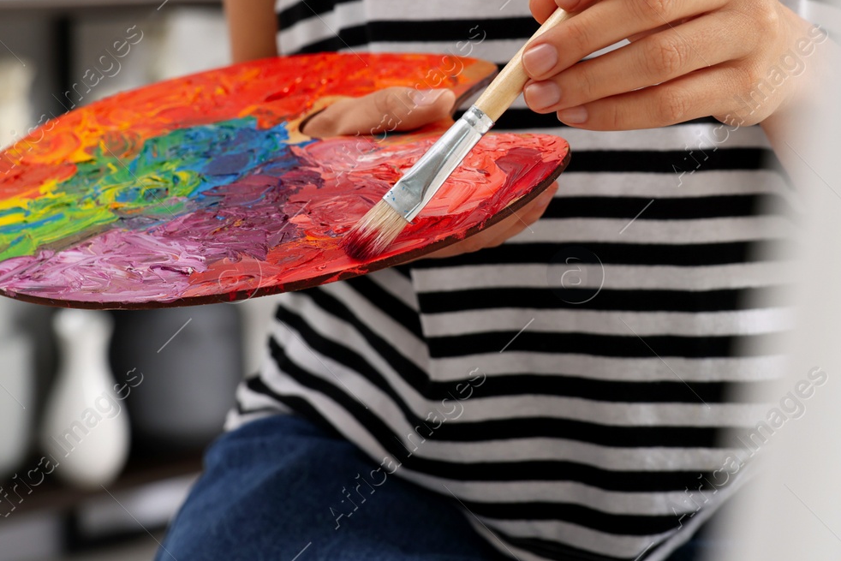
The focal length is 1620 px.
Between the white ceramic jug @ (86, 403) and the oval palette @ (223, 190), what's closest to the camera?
It looks like the oval palette is nearer.
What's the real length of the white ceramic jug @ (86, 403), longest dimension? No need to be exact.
Looks like 0.2 meters.
